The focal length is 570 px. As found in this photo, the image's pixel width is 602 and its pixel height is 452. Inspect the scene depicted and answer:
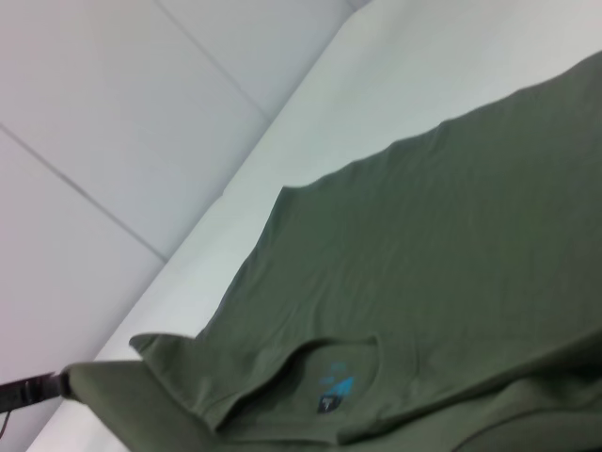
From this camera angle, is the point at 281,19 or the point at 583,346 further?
the point at 281,19

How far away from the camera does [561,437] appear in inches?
10.58

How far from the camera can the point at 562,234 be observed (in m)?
0.36

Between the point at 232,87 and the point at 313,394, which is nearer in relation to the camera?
the point at 313,394

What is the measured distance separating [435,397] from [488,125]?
28.0 cm

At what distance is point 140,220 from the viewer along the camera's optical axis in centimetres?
103.7

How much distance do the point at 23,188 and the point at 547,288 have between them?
84.8 centimetres

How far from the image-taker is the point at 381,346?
1.335ft

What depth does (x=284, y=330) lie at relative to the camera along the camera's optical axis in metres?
0.53

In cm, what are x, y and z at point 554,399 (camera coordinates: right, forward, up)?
(12.3, 28.5, -8.5)

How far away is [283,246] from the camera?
0.67 meters

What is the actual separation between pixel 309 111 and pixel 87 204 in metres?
0.42

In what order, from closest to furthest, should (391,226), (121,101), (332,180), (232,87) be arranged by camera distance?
(391,226), (332,180), (121,101), (232,87)

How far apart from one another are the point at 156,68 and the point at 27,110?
247 millimetres

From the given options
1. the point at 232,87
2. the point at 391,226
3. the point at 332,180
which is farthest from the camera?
the point at 232,87

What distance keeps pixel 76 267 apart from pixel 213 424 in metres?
0.59

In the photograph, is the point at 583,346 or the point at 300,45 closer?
the point at 583,346

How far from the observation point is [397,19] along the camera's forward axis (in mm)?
1016

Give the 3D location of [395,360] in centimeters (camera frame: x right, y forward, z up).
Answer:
(6.0, 38.7, -9.0)

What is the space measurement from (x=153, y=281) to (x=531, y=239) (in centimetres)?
79.4

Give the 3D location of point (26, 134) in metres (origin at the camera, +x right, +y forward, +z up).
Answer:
(-0.456, 0.939, 0.153)

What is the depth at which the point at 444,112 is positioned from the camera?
2.011ft

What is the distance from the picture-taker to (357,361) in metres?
0.42
